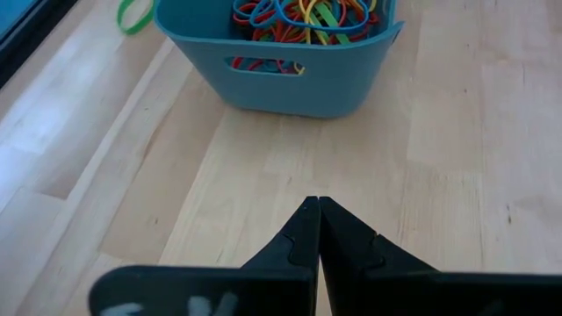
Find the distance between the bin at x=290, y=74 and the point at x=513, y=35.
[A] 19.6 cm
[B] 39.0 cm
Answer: A
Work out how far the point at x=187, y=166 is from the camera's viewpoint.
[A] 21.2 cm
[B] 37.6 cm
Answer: A
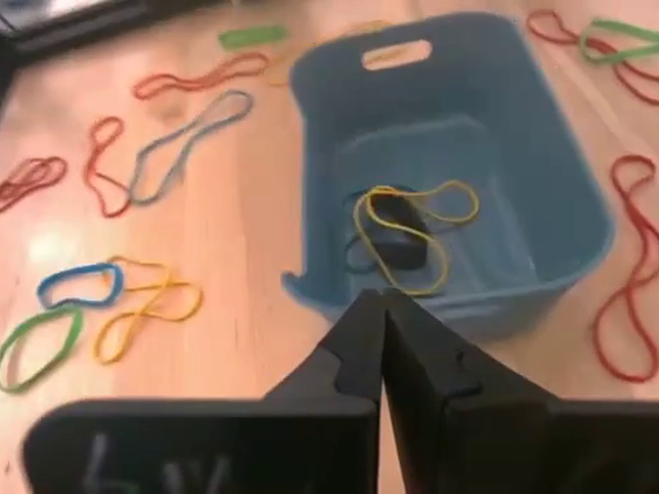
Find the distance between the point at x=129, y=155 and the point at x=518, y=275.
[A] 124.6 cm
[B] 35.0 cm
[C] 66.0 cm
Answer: B
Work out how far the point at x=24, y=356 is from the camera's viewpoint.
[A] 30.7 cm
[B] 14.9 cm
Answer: A
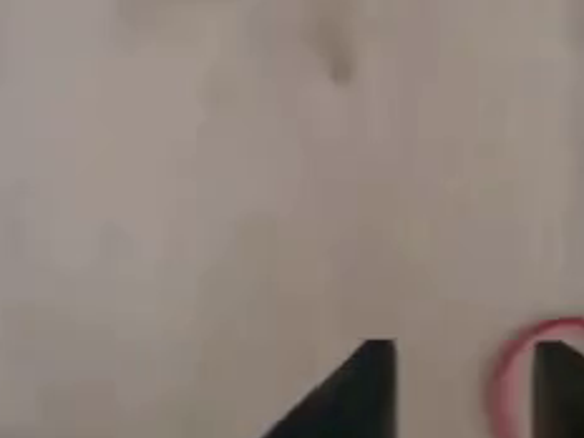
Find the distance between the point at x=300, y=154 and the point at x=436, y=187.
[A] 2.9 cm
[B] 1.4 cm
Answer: A
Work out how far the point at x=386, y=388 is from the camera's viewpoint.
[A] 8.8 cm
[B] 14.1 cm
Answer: A
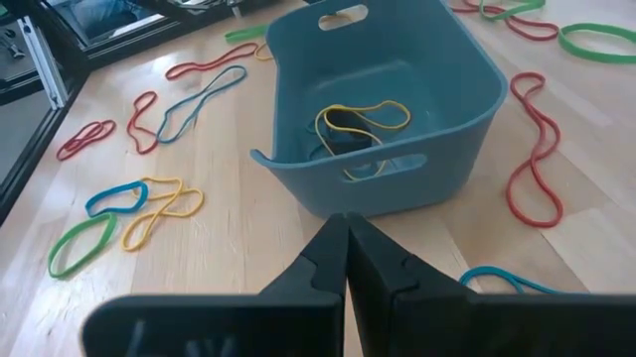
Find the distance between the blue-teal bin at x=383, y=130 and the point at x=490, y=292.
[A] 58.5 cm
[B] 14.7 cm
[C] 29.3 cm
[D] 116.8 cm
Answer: B
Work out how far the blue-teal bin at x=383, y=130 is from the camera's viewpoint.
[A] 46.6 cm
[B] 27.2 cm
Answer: B
